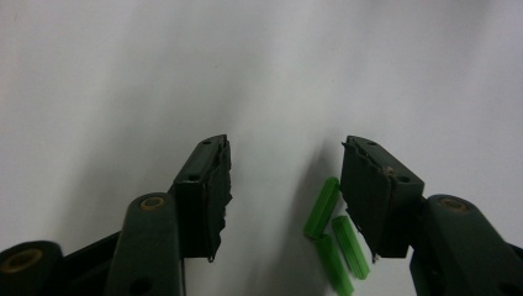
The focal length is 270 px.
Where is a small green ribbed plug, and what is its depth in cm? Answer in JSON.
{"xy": [345, 236], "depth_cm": 10.7}
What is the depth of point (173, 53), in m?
0.120
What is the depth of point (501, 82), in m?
0.118
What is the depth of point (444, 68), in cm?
11.9
